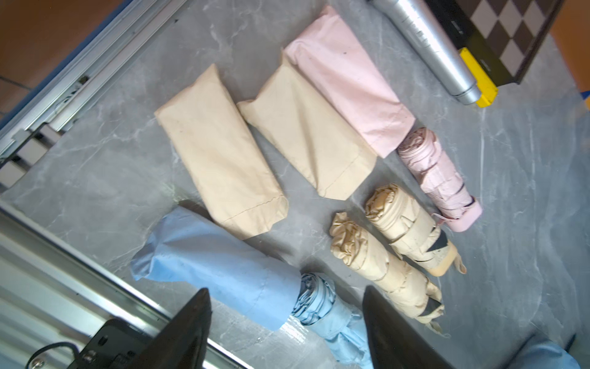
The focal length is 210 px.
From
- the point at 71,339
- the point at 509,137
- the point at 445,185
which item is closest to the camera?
the point at 71,339

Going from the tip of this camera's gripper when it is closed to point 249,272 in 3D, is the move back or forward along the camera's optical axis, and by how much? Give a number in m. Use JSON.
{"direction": "forward", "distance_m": 0.118}

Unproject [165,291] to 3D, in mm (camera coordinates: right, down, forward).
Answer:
(-140, 118, 236)

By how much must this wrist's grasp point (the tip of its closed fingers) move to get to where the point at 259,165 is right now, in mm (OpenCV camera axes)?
(-32, -67, 130)

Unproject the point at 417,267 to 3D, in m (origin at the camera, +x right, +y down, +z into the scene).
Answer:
(0.201, 0.126, 0.322)

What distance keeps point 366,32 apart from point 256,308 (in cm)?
34.8

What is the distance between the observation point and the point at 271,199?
0.763 ft

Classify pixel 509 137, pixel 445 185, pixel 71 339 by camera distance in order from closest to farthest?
pixel 71 339
pixel 445 185
pixel 509 137

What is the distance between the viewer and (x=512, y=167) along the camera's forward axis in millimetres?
361

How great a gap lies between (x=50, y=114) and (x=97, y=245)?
13.8 centimetres

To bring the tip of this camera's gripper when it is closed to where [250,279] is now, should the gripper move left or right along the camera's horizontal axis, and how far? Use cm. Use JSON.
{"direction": "left", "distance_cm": 3.9}

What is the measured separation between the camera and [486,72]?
1.032ft

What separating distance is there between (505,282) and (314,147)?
43.4 centimetres

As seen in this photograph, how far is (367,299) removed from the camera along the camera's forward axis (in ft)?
0.30

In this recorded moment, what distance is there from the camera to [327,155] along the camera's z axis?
243mm

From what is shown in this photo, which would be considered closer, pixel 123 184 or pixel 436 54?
pixel 123 184

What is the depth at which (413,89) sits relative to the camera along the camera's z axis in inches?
11.94

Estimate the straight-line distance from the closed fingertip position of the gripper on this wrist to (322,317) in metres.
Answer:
0.18

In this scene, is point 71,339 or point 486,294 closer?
point 71,339

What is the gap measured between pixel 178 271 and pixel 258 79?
8.29 inches

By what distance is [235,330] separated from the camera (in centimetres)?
25.6

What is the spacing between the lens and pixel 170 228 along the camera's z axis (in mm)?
199

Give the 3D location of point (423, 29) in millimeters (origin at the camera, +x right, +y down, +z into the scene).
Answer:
(174, -182, 264)

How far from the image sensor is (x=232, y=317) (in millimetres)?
255

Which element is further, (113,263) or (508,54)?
(508,54)

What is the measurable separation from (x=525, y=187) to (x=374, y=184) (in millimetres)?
317
